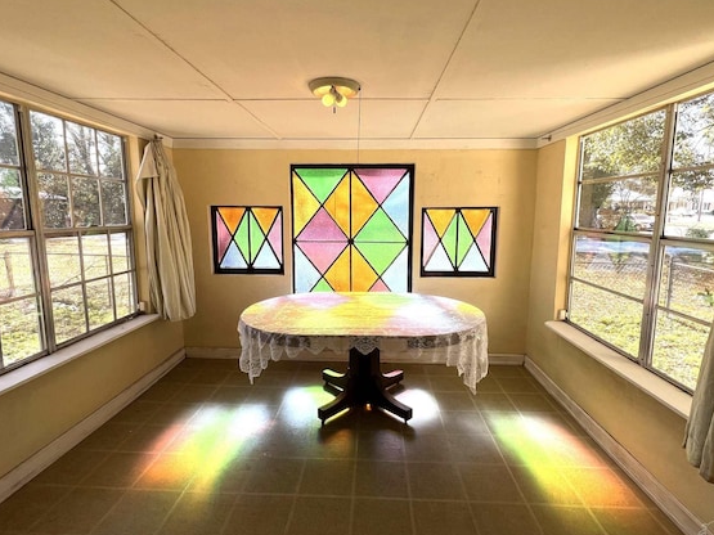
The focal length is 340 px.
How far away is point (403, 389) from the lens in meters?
2.92

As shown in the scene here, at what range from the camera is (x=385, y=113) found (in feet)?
7.47

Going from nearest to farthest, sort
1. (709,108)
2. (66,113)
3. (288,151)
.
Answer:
(709,108)
(66,113)
(288,151)

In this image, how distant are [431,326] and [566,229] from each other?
1484 mm

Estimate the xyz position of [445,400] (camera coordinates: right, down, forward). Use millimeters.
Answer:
(710, 1061, 2748)

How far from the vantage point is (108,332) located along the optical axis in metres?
2.55

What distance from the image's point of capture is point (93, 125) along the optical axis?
240cm

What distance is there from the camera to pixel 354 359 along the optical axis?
2593mm

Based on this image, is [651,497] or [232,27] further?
[651,497]

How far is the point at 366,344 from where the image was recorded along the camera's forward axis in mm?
2084

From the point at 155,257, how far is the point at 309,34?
2.35 meters

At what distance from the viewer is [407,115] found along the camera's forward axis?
2.30 m

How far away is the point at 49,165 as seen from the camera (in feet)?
6.89

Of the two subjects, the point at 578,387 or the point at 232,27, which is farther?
the point at 578,387

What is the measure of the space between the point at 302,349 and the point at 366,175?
6.09ft

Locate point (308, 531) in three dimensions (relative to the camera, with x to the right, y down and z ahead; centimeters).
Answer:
(-23, 123, 162)

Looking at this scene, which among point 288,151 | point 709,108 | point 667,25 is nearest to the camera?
point 667,25

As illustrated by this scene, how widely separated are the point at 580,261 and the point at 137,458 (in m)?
3.33

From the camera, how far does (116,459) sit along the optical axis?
2075 millimetres

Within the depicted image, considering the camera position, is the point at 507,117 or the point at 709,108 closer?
the point at 709,108

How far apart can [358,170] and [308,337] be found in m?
1.82

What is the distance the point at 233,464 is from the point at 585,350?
92.9 inches

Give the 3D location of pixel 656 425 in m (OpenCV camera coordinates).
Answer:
(1.56, 0.82, 1.79)
